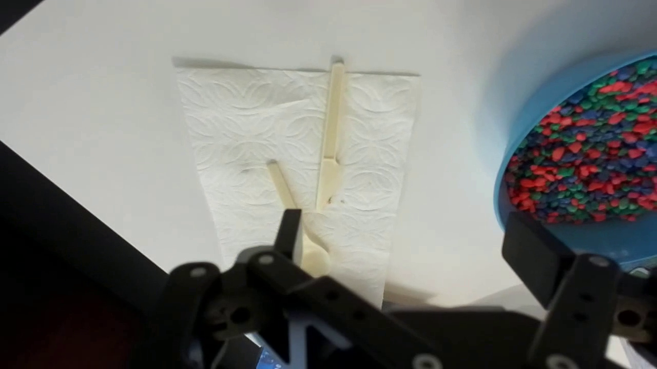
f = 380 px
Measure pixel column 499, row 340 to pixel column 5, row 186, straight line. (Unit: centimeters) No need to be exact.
83 centimeters

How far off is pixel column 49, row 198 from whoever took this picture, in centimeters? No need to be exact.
65 centimeters

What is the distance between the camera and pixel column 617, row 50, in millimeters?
255 millimeters

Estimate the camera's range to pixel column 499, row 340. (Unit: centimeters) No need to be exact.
9 centimeters

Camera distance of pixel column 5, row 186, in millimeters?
653 millimeters

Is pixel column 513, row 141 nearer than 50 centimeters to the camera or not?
yep

